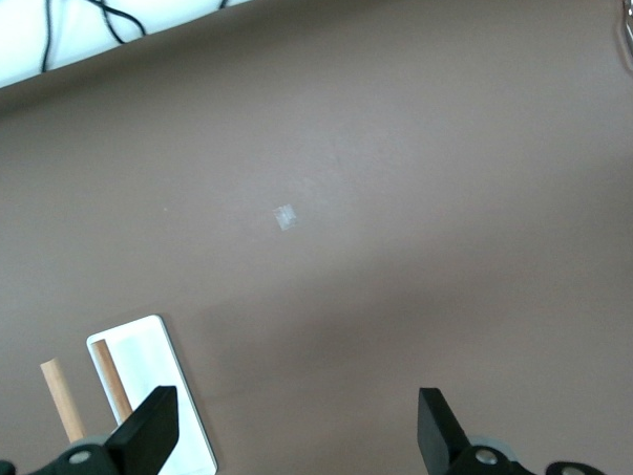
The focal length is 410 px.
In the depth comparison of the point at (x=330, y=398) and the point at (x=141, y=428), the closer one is the point at (x=141, y=428).
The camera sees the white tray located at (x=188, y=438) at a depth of 564 mm.
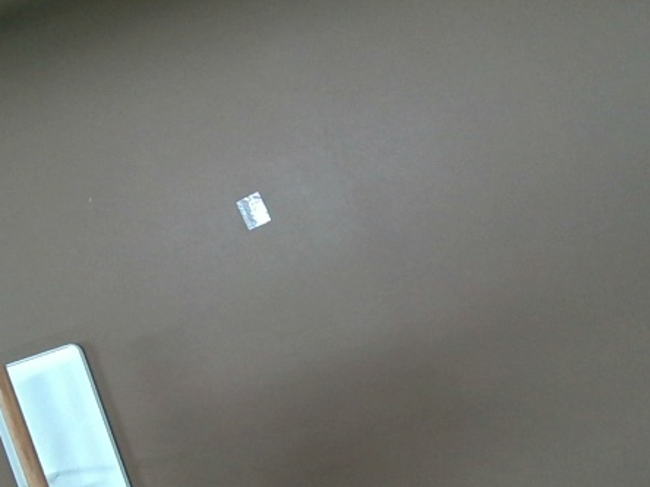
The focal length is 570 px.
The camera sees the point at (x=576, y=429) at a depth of 551 mm.
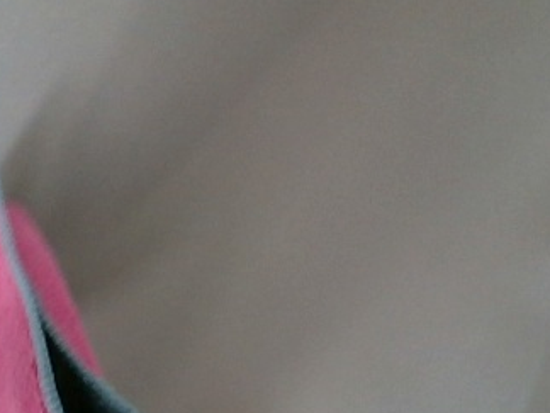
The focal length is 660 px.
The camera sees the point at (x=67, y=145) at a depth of 502 mm.
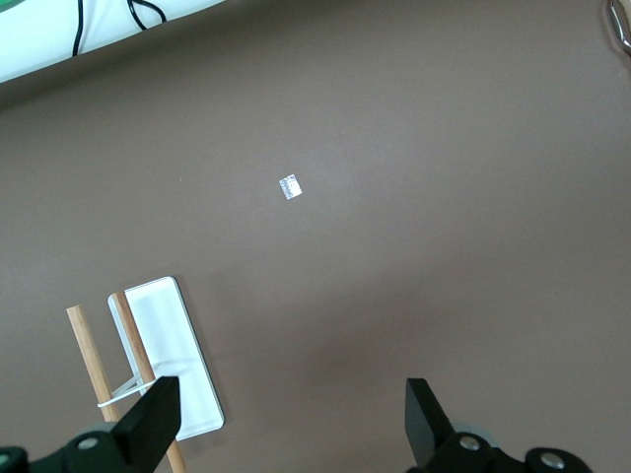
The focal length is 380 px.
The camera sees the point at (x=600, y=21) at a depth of 530 mm.
